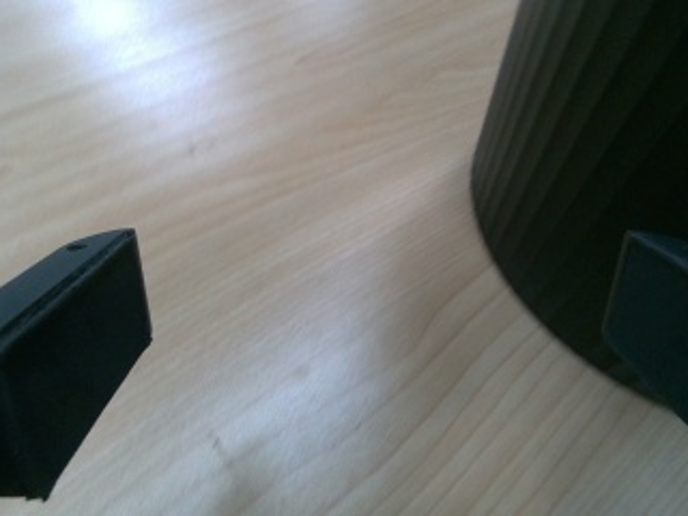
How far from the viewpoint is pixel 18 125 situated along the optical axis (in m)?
0.230

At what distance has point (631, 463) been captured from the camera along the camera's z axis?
15.5cm

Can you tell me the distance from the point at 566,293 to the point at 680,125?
0.238ft

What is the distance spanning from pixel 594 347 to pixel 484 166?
8.3 centimetres

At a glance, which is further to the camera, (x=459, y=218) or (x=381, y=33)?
(x=381, y=33)

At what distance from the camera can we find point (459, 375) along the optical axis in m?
0.169

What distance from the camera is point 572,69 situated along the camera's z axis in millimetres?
130

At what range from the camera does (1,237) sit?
19.4 cm

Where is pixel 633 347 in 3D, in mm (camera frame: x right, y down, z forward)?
(51, 16, 81)

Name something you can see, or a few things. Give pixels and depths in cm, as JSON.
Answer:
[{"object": "ribbed bin wall", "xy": [648, 138], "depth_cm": 11.3}]

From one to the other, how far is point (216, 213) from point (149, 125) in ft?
0.226

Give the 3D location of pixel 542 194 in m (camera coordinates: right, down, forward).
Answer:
(0.067, -0.021, 0.156)

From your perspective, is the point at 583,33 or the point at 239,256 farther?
the point at 239,256

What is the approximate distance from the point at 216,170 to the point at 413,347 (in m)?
0.122

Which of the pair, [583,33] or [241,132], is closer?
[583,33]

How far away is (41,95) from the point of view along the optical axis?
0.243m

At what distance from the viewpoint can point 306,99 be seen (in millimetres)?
248

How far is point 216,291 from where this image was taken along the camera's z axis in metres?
0.184
